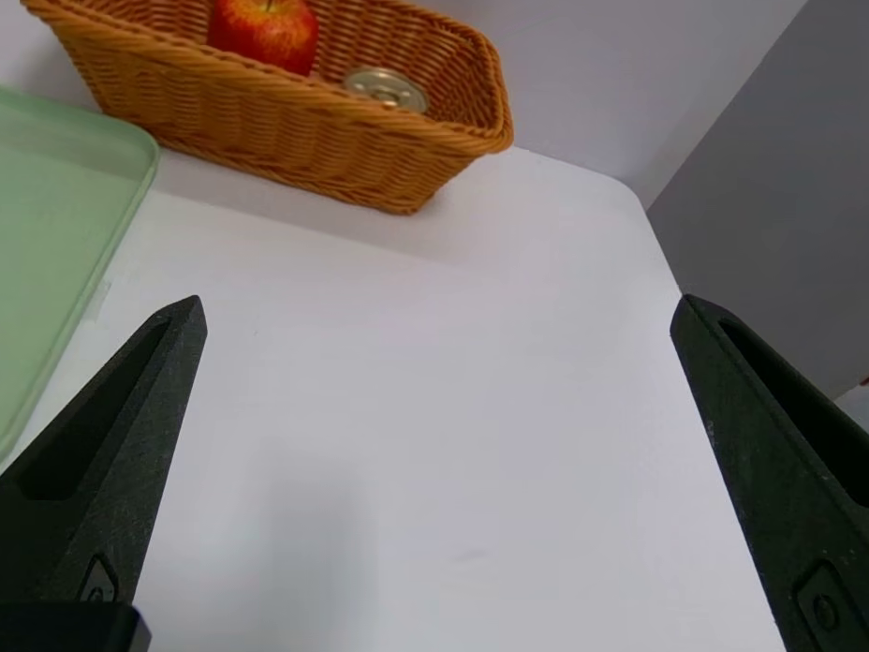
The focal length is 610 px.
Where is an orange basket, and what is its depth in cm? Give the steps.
Position in the image: (272, 123)
Endpoints: (101, 107), (508, 107)
Apparent size = 508 - 101 = 407 px
Physical size ~ 26.2 cm
Depth = focal length * physical size / apparent size = 610 * 26.2 / 407 = 39.3 cm
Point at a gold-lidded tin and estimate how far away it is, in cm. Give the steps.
Position in the image: (405, 92)
Endpoints: (351, 71), (428, 104)
Apparent size = sqrt((428 - 351)**2 + (104 - 71)**2) = 84 px
Physical size ~ 6.3 cm
Depth = focal length * physical size / apparent size = 610 * 6.3 / 84 = 45.8 cm
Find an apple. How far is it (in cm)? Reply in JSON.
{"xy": [264, 29], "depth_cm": 40.6}
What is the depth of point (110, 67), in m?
0.35
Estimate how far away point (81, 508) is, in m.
0.07
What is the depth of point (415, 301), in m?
0.38
